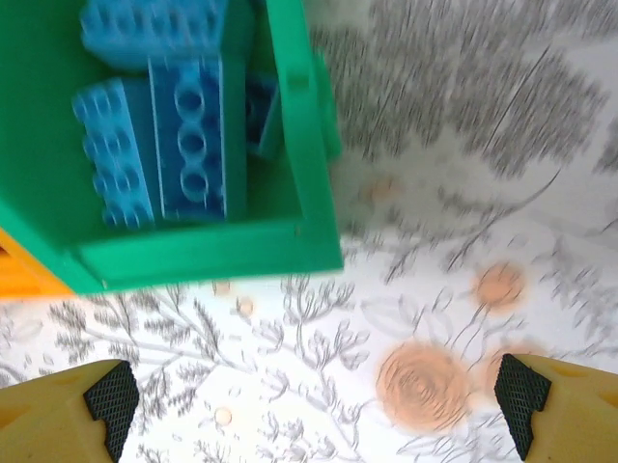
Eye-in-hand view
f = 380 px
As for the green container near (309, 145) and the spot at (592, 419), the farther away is the green container near (309, 145).
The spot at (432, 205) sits 170 mm from the camera.
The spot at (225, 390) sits 185 mm from the camera.
